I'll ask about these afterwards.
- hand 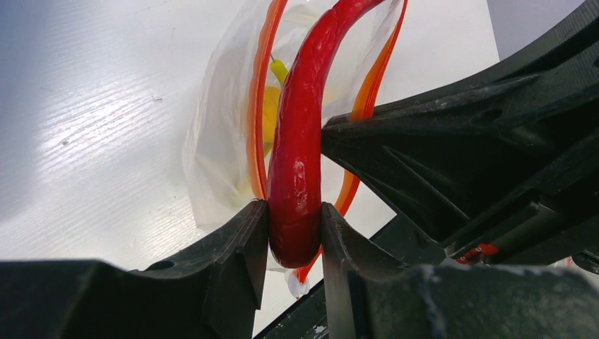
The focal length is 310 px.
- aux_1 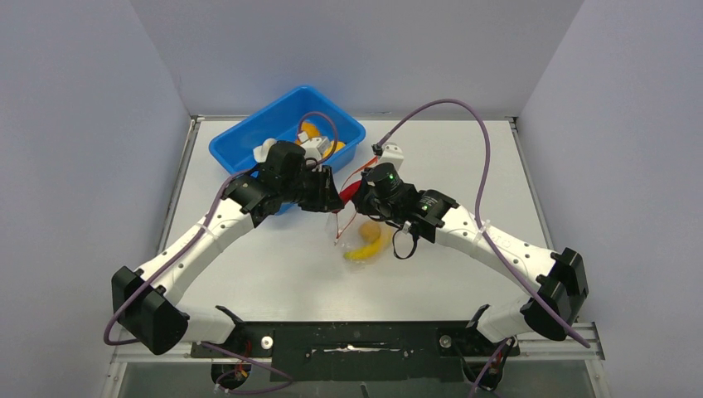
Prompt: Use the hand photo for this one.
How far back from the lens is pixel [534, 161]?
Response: 10.6 cm

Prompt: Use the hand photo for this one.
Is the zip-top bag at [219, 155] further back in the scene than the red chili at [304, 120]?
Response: yes

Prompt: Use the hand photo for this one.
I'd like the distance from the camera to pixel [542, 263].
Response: 11.2 cm

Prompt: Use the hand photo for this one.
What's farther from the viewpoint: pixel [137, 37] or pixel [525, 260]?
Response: pixel [137, 37]

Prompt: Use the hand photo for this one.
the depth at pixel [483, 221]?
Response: 12.0 cm

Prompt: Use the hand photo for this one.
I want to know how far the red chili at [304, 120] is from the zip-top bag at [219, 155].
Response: 23.0 cm

